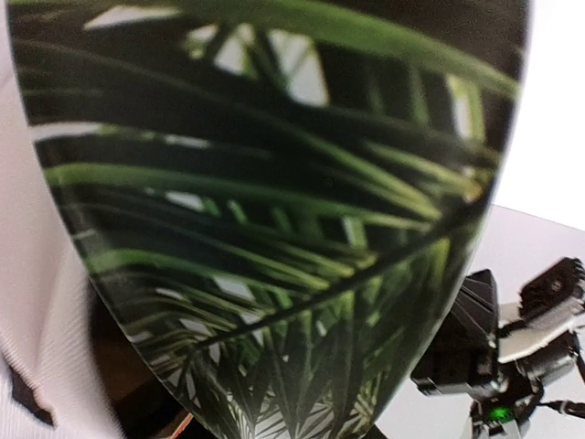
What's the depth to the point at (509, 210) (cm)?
roughly 72.8 cm
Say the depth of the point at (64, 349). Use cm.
roughly 14.9 cm
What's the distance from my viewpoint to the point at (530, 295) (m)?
roughly 0.173 m
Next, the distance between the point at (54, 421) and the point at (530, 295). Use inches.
roughly 13.7 in
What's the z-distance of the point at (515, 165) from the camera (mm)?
roughly 562 mm
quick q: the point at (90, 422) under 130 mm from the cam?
nope
